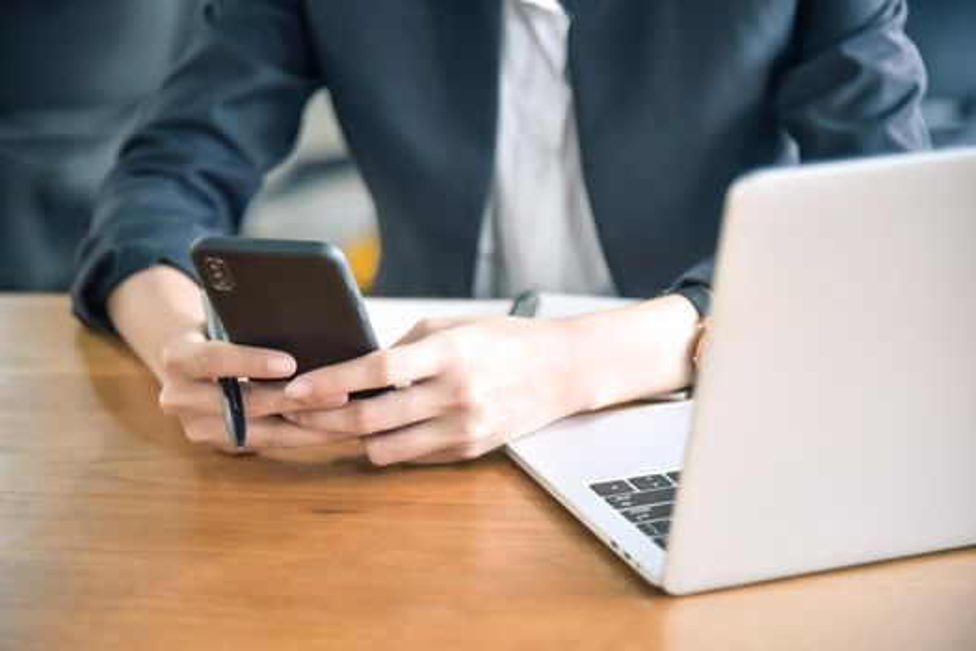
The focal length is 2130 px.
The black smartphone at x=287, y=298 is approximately 6 cm in width.
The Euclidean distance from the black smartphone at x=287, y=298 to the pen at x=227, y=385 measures 8 cm.
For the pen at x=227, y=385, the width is 1 cm.
